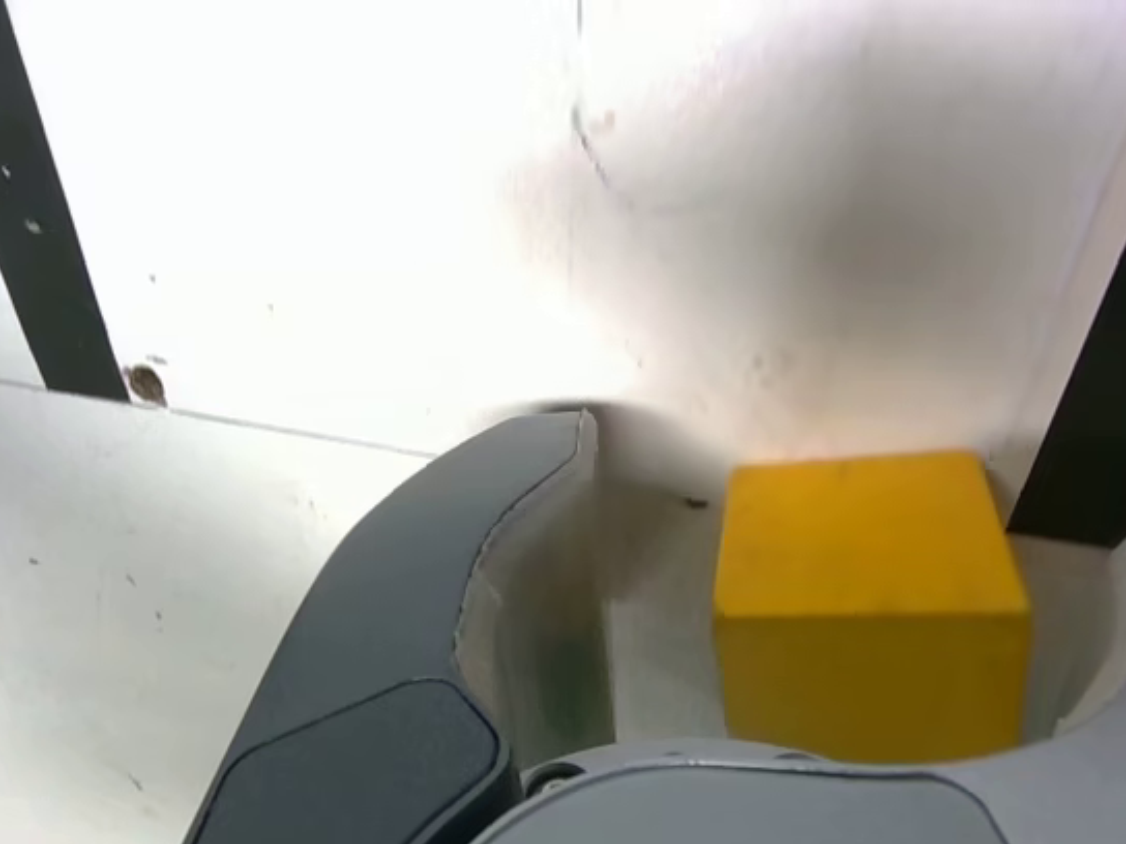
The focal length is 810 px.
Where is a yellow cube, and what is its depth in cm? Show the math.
Position in the image: (870, 617)
Edge pixels: (716, 618), (1028, 602)
Span in pixels = sqrt((1028 - 716)^2 + (618 - 602)^2) = 312 px
Physical span: about 3.9 cm
Distance from the camera = focal length * physical span / span in pixels = 810 * 3.9 / 312 = 10.1 cm
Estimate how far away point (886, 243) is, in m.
0.116
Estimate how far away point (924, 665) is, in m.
0.105
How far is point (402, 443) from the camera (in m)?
0.154
